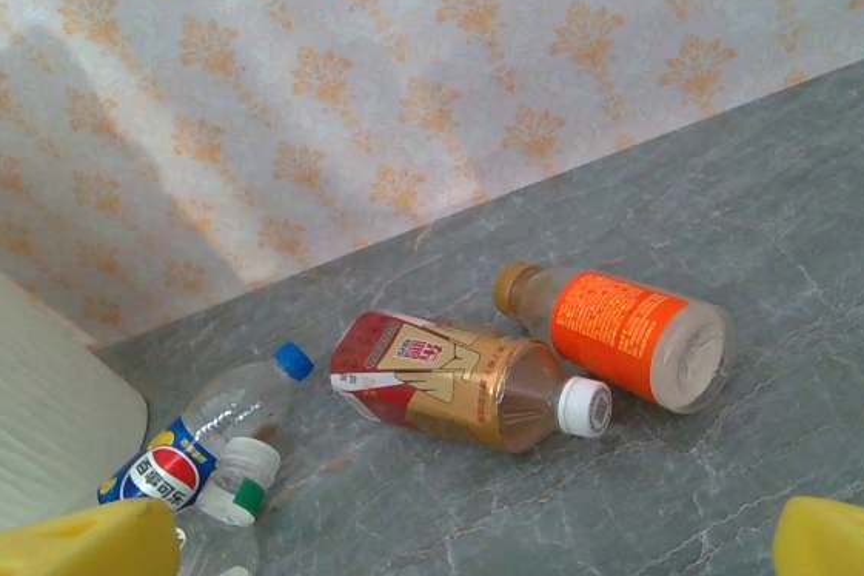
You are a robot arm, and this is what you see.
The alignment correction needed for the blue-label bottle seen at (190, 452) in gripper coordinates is 0.20 m left and 0.21 m down.
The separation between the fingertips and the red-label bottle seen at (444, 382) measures 0.25 m.
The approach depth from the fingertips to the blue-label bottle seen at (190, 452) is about 0.27 m.
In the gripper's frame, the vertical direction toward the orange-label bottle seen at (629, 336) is down.
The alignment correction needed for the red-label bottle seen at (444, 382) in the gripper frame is 0.02 m left and 0.12 m down.
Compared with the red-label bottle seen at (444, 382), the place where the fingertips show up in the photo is lower.
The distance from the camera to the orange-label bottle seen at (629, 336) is 0.30 m.
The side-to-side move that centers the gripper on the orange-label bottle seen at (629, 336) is 0.08 m right.
